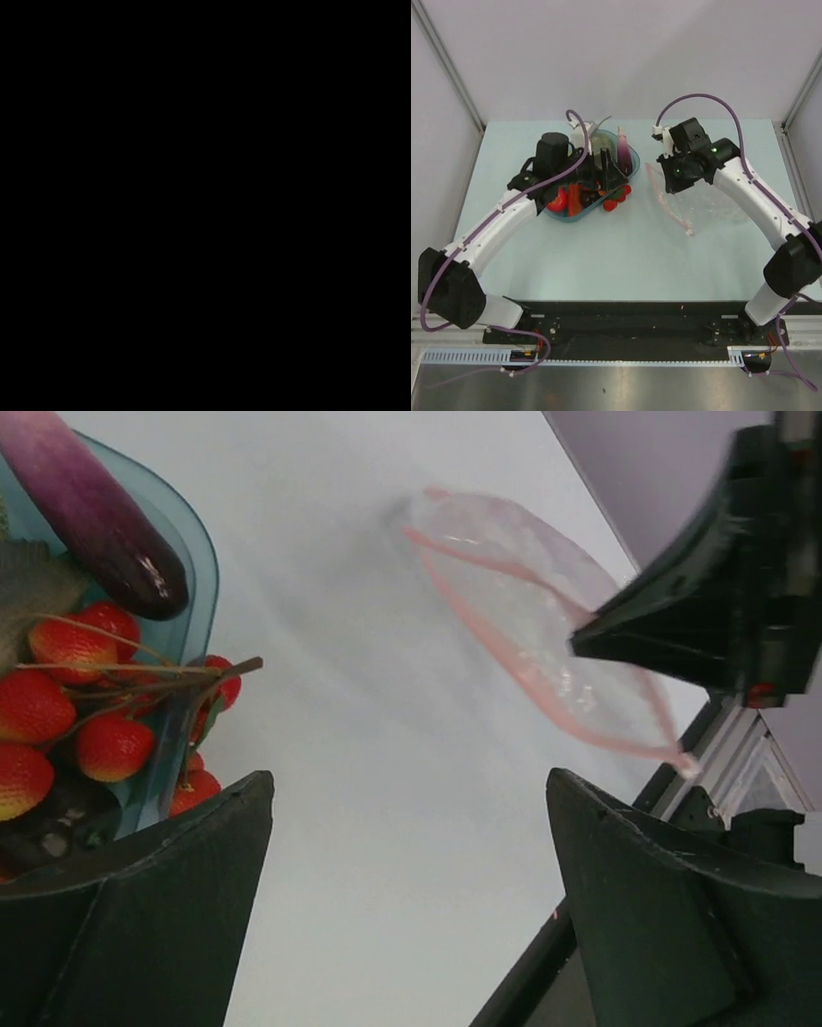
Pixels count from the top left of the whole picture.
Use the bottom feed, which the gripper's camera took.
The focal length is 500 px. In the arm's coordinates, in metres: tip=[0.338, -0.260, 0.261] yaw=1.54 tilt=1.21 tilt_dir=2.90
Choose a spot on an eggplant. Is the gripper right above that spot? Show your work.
Eggplant: pixel (96, 515)
Where the gripper would land: (249, 819)
Offset right in the picture ≈ -0.108 m
Offset up in the picture ≈ 0.151 m
Picture right, in the arm's axes = (cos(yaw), sin(yaw)) = (cos(1.54), sin(1.54)) = (0.031, 1.000)
Picture up, in the arm's axes = (-sin(yaw), cos(yaw)) = (-1.000, 0.031)
Move = offset right * picture right + offset up * picture up = -0.108 * (0.031, 1.000) + 0.151 * (-1.000, 0.031) = (-0.154, -0.103) m
New position = tip + move = (0.338, -0.260) + (-0.154, -0.103) = (0.184, -0.363) m
Distance to move = sqrt((-0.154)^2 + (-0.103)^2) = 0.185 m
Lined up (within 0.02 m)? 0.185 >= 0.02, so no
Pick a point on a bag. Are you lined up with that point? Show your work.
Bag: pixel (540, 629)
Where the gripper would land: (249, 819)
Offset right in the picture ≈ 0.268 m
Offset up in the picture ≈ 0.193 m
Picture right, in the arm's axes = (cos(yaw), sin(yaw)) = (cos(1.54), sin(1.54)) = (0.031, 1.000)
Picture up, in the arm's axes = (-sin(yaw), cos(yaw)) = (-1.000, 0.031)
Move = offset right * picture right + offset up * picture up = 0.268 * (0.031, 1.000) + 0.193 * (-1.000, 0.031) = (-0.185, 0.274) m
New position = tip + move = (0.338, -0.260) + (-0.185, 0.274) = (0.153, 0.014) m
Distance to move = sqrt((-0.185)^2 + 0.274^2) = 0.331 m
Lined up (within 0.02 m)? 0.331 >= 0.02, so no
